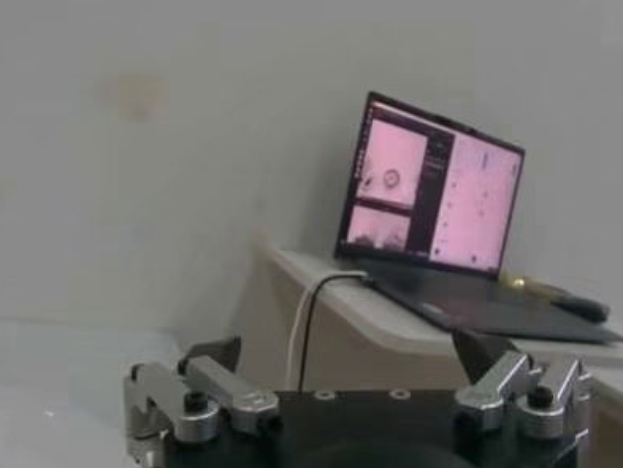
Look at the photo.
| the open laptop near (438,205) distance to camera (centimeters) | 86.1 |
| the surface at (256,213) depth (centimeters) | 81.2 |
| camera range to the surface at (313,72) (centimeters) | 80.5 |
| distance camera to the surface at (189,89) (centimeters) | 73.2 |
| nearer of the surface at (72,154) and the surface at (324,226) | surface at (72,154) |
